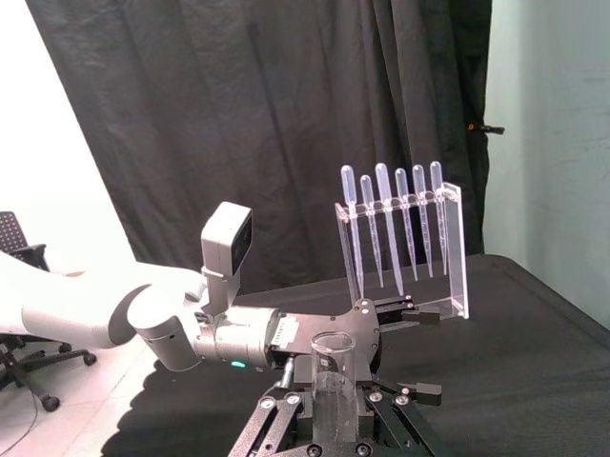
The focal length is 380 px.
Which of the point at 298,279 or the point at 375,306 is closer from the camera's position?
the point at 375,306

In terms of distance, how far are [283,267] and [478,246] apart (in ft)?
2.117

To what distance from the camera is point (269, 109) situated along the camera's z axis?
45.38 inches

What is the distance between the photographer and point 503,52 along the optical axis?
109.6 cm

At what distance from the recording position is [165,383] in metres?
0.530

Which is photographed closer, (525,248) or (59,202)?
(525,248)

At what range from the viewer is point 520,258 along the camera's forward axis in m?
1.238

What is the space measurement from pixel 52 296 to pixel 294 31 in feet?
3.118

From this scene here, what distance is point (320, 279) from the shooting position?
129.8cm

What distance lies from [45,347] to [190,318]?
8.199 feet

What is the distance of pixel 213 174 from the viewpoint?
1.276 meters

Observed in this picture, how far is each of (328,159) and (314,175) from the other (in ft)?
0.228

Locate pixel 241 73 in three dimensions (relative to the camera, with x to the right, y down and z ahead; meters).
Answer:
(-0.205, -0.490, 1.139)

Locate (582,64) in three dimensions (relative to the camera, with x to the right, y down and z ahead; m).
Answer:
(0.583, -0.363, 0.792)

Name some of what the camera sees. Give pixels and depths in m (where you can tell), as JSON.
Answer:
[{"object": "black office chair", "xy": [17, 251]}, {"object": "heavy black curtain", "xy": [239, 114], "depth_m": 1.183}]

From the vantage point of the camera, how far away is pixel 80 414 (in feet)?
5.564

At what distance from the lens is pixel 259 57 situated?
3.641 feet

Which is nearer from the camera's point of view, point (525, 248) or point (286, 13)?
point (286, 13)
